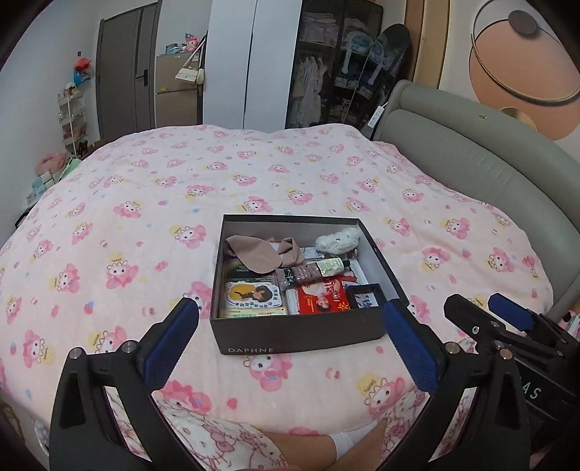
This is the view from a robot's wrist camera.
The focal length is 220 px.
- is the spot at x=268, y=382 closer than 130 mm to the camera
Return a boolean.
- False
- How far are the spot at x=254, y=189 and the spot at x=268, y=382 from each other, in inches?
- ~21.5 in
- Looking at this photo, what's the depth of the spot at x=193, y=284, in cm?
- ~38.6 cm
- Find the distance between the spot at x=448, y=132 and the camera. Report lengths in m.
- ~0.819 m
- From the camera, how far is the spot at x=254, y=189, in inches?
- ~26.8 in
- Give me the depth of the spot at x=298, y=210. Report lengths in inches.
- ~24.7 in
